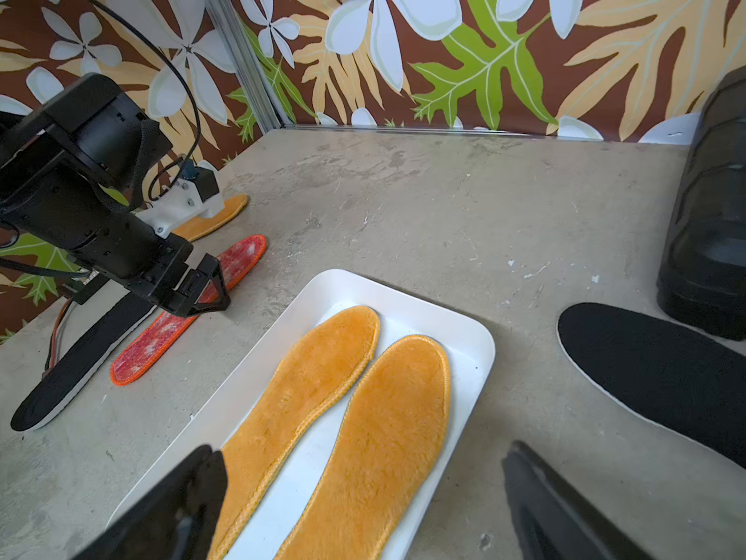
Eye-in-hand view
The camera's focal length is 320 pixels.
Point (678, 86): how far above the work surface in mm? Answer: Its height is 50 mm.
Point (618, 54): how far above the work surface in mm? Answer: Its height is 84 mm.
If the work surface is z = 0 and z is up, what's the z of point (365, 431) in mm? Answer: It's 15 mm up.
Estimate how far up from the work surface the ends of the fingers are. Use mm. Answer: The drop is 158 mm.
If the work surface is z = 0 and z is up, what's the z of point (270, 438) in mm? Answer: Its height is 15 mm.
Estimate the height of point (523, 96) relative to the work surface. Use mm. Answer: Its height is 40 mm.
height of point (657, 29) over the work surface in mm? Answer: It's 103 mm up.
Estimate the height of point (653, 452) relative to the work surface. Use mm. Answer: It's 0 mm up.
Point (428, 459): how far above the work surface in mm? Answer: Its height is 15 mm.
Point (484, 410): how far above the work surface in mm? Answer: It's 0 mm up.
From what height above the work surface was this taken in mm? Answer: It's 258 mm up.
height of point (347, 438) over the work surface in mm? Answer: Its height is 16 mm.
